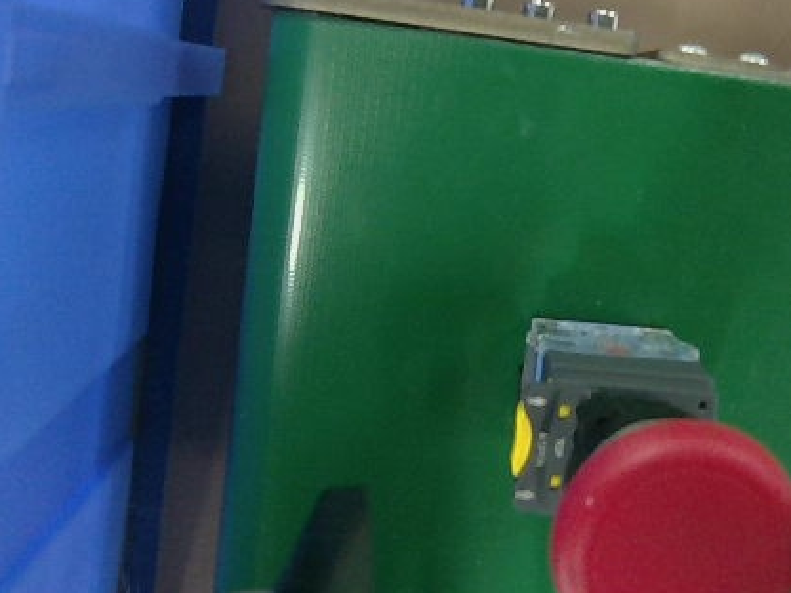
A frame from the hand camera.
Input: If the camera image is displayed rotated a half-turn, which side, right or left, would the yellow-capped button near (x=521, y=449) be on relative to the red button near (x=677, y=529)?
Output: right
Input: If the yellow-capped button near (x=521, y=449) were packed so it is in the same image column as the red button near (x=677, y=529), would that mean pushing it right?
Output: yes
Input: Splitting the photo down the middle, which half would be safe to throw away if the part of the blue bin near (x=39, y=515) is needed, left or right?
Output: right
